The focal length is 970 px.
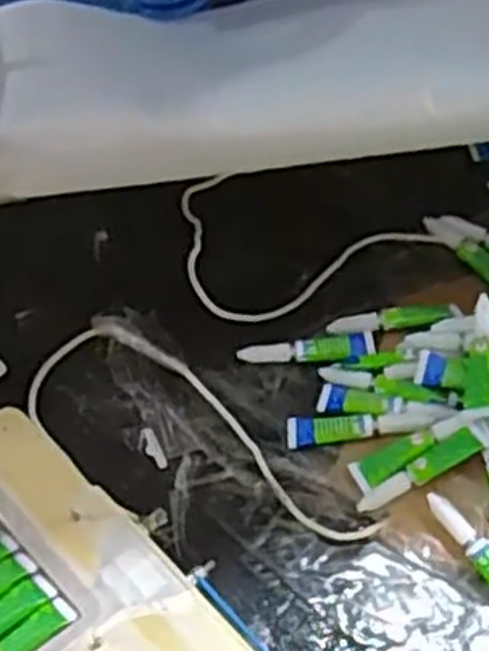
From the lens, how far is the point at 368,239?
0.641m

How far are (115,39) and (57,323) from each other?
18.0cm

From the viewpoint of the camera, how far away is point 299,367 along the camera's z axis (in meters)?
0.585

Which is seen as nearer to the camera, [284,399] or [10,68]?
[10,68]

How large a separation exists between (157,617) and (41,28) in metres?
0.299

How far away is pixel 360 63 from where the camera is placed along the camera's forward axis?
0.508 metres

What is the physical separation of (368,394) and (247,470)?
84 mm

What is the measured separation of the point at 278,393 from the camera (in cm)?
58.0

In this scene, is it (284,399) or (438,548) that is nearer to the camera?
(438,548)

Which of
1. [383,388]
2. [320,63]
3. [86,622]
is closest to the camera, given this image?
[86,622]

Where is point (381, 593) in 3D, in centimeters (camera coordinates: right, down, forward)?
(7.3, 14.3, 50.4)

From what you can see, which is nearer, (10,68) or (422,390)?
(10,68)

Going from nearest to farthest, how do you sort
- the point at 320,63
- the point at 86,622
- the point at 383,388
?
the point at 86,622, the point at 320,63, the point at 383,388

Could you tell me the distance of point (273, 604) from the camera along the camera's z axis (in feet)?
1.656

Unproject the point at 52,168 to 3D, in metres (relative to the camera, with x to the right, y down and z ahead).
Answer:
(-0.098, -0.080, 0.507)

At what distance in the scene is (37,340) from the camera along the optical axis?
598 millimetres

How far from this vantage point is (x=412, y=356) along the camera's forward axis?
1.864ft

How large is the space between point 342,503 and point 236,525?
60mm

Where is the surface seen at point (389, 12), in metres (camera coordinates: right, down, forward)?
(0.077, -0.164, 0.514)

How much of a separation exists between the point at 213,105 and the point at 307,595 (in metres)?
0.259

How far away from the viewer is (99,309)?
59.9 centimetres

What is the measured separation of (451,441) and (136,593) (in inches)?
7.53

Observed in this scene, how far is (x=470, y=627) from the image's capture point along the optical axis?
48.9 cm
